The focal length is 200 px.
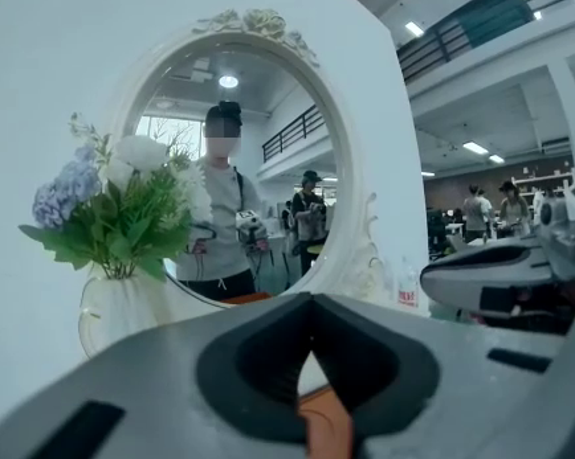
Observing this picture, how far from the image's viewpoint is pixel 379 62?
539 mm

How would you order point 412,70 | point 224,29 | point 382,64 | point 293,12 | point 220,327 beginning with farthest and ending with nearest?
point 412,70 → point 382,64 → point 293,12 → point 224,29 → point 220,327

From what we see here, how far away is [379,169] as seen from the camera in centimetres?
50.0

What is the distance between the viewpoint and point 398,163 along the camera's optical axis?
56.2cm

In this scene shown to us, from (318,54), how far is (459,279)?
0.56 metres

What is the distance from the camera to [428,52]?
5.564ft

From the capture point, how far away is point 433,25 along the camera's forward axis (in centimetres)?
144.3

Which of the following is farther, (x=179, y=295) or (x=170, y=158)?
(x=179, y=295)

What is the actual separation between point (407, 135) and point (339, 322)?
2.559ft

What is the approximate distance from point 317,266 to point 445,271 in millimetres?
340

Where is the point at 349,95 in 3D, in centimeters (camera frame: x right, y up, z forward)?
(16.0, 35.5, 43.9)

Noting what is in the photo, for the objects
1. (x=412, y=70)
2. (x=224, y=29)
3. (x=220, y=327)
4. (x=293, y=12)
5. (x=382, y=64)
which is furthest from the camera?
(x=412, y=70)

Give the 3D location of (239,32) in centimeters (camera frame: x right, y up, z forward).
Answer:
(-11.7, 40.6, 29.5)

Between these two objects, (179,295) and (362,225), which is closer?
(179,295)

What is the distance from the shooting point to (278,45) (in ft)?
1.12

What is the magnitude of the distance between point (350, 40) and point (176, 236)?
0.74 metres

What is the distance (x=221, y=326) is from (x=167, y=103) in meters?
0.41

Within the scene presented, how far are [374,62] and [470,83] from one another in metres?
2.19

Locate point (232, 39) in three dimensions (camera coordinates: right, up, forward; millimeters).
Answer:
(-132, 395, 305)

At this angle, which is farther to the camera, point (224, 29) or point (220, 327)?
point (224, 29)

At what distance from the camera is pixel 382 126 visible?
1.703ft

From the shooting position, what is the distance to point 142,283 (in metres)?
0.22

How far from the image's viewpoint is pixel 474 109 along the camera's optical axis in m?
1.79
